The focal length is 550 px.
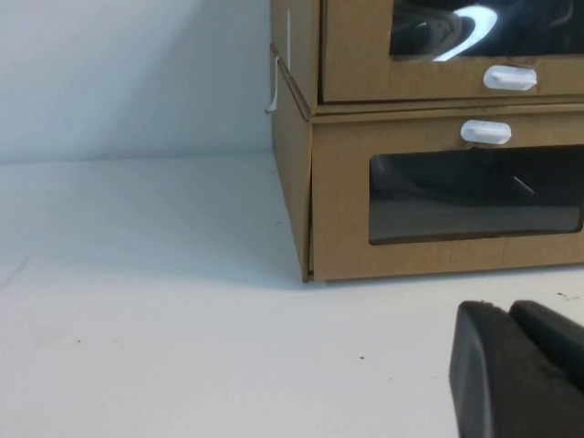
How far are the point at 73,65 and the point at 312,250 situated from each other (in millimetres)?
423

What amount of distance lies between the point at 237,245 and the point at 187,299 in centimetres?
9.3

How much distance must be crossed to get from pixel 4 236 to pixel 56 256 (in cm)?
8.2

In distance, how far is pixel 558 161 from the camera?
0.446 m

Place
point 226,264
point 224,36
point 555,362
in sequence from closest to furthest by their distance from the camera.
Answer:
point 555,362 → point 226,264 → point 224,36

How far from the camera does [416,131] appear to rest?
412 mm

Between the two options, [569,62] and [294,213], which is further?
[294,213]

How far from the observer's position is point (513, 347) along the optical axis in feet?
0.314

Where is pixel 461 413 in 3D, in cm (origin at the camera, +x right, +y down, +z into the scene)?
(3.3, 3.8, 11.1)

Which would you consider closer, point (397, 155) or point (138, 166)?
point (397, 155)

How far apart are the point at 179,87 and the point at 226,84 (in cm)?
6.0

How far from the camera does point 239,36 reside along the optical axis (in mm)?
682

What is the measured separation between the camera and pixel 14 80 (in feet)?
2.242

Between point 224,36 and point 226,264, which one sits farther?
point 224,36

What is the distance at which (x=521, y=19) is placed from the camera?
1.284 ft

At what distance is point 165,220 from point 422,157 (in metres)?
0.281

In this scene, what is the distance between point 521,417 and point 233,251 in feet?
1.479

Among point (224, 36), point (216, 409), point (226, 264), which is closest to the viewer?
point (216, 409)

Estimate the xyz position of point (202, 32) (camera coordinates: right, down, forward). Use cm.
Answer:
(-11.1, -23.3, 67.6)

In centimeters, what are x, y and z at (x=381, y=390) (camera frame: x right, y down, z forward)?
(5.6, 10.7, 35.9)

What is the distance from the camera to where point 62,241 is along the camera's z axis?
0.548 metres

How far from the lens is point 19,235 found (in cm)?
56.3

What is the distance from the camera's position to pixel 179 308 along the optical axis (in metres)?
0.443
